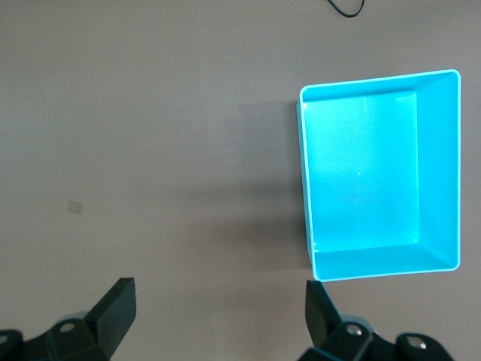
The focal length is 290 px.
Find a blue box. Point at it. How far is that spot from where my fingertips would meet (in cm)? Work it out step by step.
Where the fingertips would meet: pixel (223, 287), depth ≈ 16.4 cm
Blue box: pixel (379, 139), depth ≈ 54.6 cm
Ahead = object depth - fingertip depth = 54.6 - 16.4 = 38.2 cm
Right of the fingertips ≈ 27.0 cm
Down from the fingertips ≈ -13.9 cm
Distance = √(ahead² + right² + down²) = √(38.2² + 27.0² + (-13.9)²) = 48.8 cm
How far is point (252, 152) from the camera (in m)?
0.56
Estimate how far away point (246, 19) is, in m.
0.53
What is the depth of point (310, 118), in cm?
54.6
